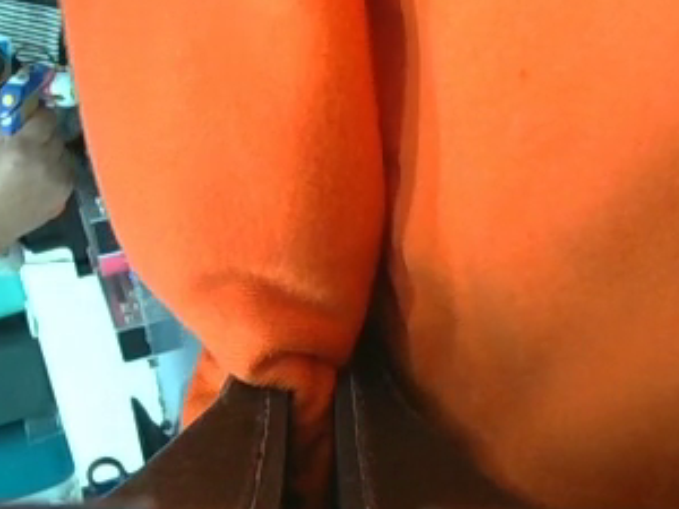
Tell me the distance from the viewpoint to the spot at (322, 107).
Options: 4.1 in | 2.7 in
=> 4.1 in
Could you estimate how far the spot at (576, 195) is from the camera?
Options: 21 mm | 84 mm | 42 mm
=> 84 mm
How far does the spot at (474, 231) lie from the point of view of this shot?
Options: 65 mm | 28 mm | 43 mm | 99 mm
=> 99 mm
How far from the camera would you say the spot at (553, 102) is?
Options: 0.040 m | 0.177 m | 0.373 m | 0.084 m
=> 0.084 m
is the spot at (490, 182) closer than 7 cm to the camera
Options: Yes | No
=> No
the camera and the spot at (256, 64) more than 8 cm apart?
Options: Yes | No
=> Yes
